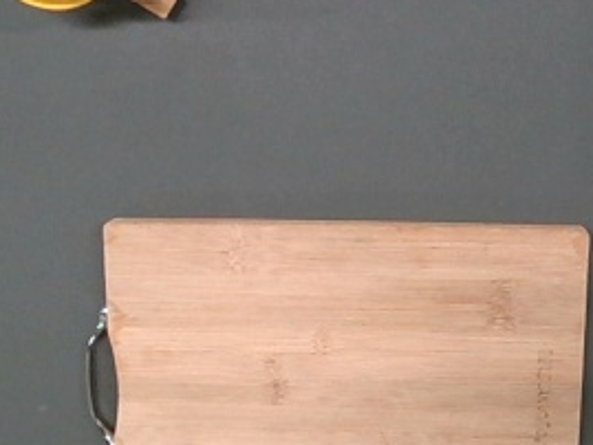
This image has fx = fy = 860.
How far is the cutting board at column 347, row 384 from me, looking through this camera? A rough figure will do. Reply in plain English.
Seen from the camera, the cutting board at column 347, row 384 lies at a depth of 0.60 metres.
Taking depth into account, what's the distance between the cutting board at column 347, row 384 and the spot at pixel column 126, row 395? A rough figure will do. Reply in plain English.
The distance from the cutting board at column 347, row 384 to the spot at pixel column 126, row 395 is 0.16 metres.
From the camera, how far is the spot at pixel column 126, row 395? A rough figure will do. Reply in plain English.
The distance from the camera to the spot at pixel column 126, row 395 comes out to 0.63 metres.
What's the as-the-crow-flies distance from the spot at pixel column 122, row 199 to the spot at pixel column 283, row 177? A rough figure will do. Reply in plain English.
The vector from the spot at pixel column 122, row 199 to the spot at pixel column 283, row 177 has a length of 0.11 metres.
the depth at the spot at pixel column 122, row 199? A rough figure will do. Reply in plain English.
Seen from the camera, the spot at pixel column 122, row 199 lies at a depth of 0.61 metres.
